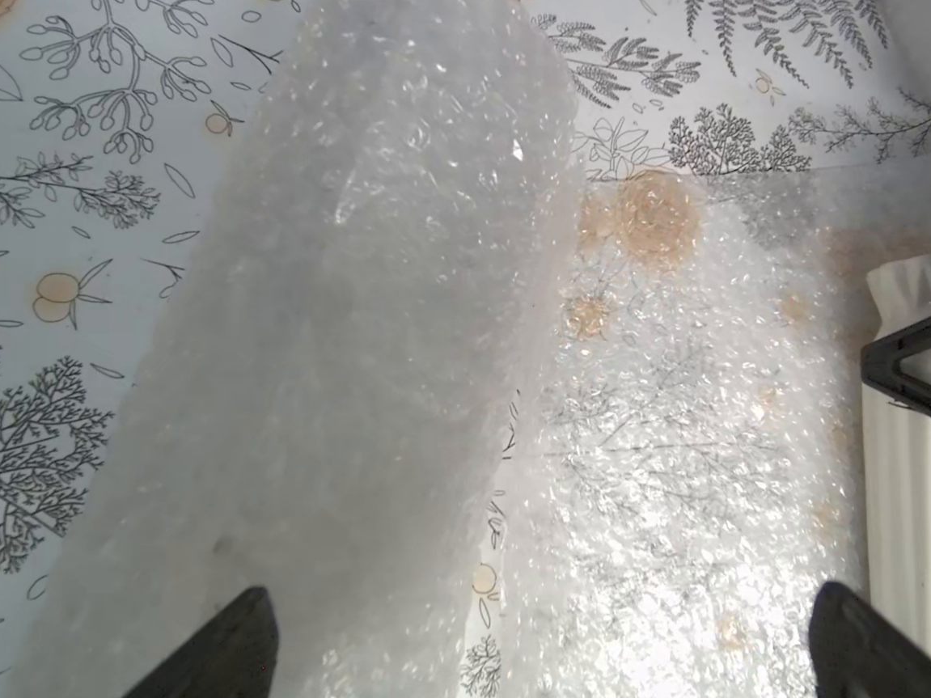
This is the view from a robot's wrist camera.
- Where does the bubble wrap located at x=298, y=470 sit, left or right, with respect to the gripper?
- Left
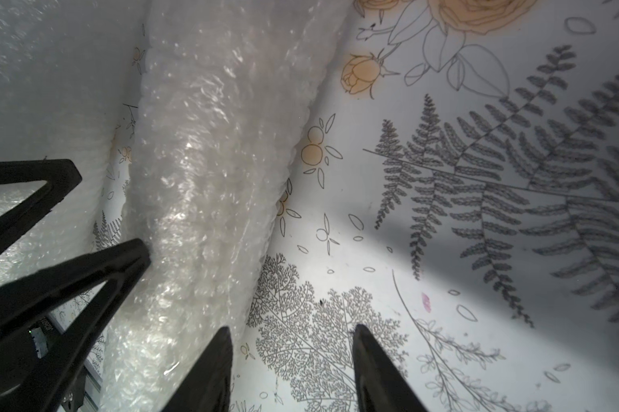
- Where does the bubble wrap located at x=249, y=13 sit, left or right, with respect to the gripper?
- Left
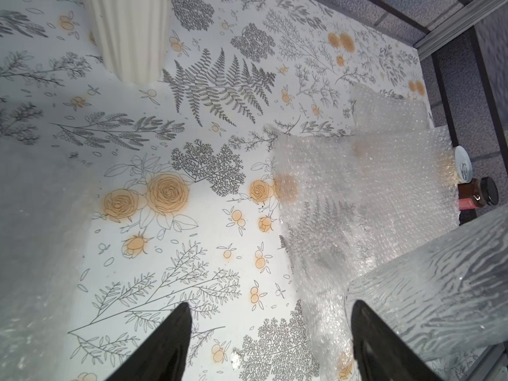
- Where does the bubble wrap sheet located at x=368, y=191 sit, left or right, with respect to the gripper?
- Right
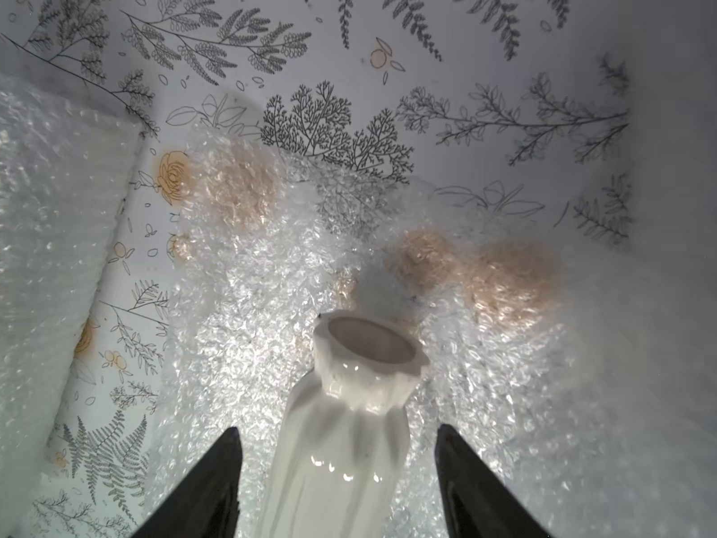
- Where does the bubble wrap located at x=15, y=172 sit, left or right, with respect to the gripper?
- Left
